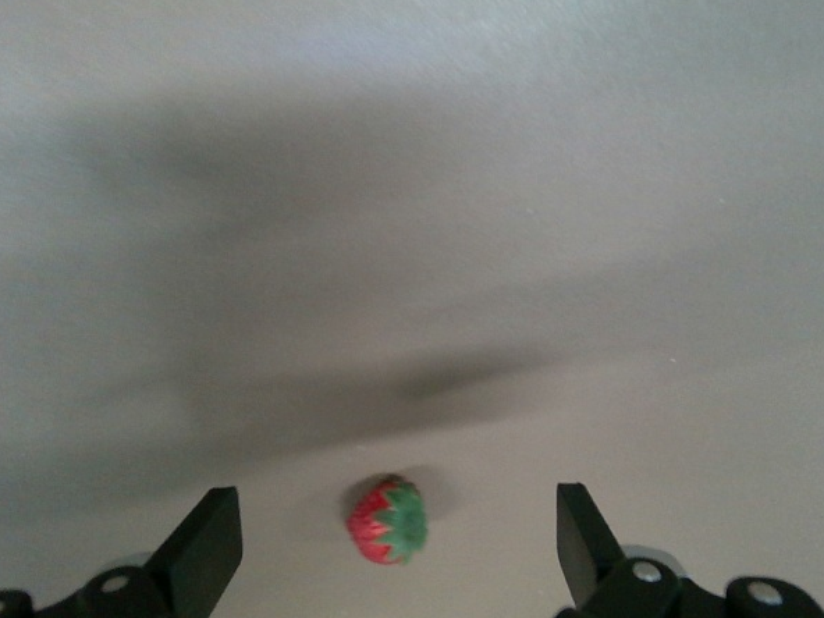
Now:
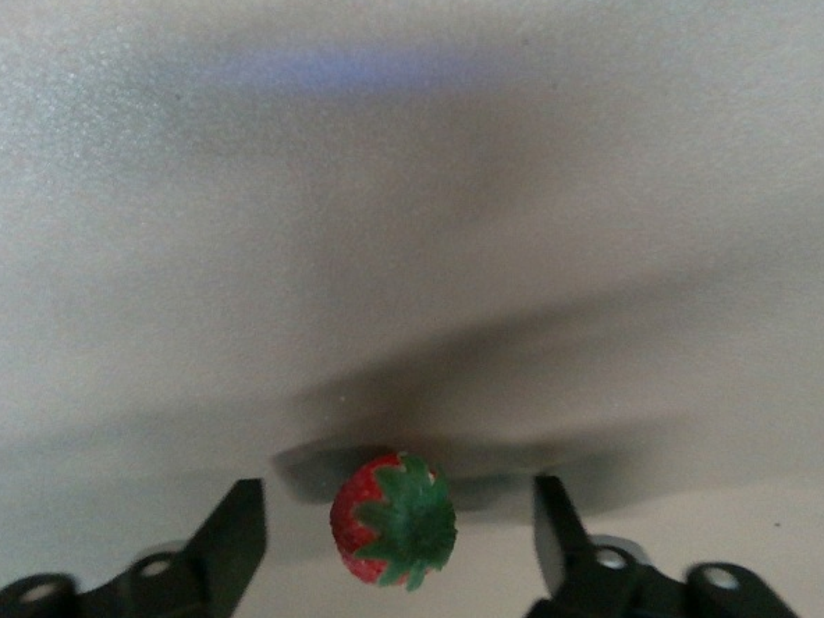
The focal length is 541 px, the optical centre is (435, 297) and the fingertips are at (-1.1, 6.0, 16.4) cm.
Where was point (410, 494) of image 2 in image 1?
[406, 505]
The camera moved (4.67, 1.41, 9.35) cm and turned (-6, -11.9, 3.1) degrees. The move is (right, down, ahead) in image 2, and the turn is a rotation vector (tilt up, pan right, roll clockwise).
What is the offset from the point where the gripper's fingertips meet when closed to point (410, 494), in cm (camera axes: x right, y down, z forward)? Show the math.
Same point in image 1: (406, 505)
Lens distortion: small
Corrected for the turn = (406, 505) rotated by (6, 11.9, -3.1) degrees = (528, 442)
Disparity in x = 528 − 410 = 118 px
Pixels from centre = 528 − 435 = 93 px
Depth = (focal length × move right − pixels from centre × move ahead) ÷ disparity = (541 × 4.67 − 93 × 9.35) ÷ 118 = (2526.47 − 869.55) ÷ 118 = 1656.92 ÷ 118 = 14.0 cm
Right of the camera = (x − centre x) × depth ÷ focal length = (410 − 435) × 14.0 ÷ 541 = -0.6 cm
Down from the camera = (y − centre y) × depth ÷ focal length = (494 − 297) × 14.0 ÷ 541 = 5.1 cm
Offset = (right, down, depth) − fingertips = (-0.6, 5.1, 14.0) − (-1.1, 6.0, 16.4) = (0.5, -0.9, -2.4) cm
Is that point where the fingertips would close? maybe
